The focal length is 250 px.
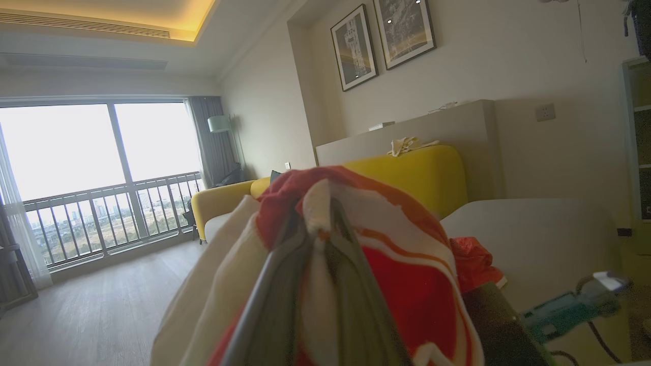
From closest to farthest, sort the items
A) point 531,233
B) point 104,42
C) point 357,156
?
1. point 531,233
2. point 357,156
3. point 104,42

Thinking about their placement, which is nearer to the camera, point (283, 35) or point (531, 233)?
point (531, 233)

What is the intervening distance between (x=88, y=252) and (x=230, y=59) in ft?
9.124

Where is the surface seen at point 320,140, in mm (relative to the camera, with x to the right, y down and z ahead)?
(-34, -347, 2418)

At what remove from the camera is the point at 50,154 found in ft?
8.414

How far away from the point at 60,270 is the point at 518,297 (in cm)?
377.2

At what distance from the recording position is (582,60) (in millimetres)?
1176

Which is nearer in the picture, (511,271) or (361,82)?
(511,271)

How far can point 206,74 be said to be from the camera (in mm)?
3411

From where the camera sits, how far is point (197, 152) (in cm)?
348.5

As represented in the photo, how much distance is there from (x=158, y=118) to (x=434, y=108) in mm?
3346

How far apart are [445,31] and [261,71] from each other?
188.6cm

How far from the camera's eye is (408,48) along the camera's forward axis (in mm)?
1848

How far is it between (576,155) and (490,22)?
901mm

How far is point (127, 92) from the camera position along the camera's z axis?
113.09 inches

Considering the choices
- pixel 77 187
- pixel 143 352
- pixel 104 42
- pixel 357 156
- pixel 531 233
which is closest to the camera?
pixel 531 233

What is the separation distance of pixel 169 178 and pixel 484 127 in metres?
3.520

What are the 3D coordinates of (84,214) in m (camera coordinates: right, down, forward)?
(-2.684, 0.427, 2.703)

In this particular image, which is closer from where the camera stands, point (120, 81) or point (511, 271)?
point (511, 271)

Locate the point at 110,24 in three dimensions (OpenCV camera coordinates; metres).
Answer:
(-2.011, -1.442, 2.246)

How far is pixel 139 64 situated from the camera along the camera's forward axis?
2.832 meters

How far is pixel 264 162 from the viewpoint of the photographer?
3036 millimetres

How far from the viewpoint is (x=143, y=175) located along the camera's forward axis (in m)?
3.110
